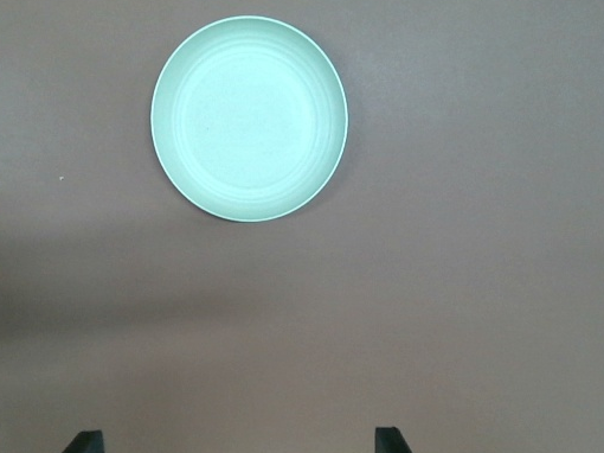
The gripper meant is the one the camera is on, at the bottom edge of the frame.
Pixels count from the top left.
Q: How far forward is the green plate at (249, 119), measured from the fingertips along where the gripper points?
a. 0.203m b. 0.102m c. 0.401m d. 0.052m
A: c
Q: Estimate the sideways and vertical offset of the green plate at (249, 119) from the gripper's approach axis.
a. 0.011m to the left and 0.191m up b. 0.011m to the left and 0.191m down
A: a
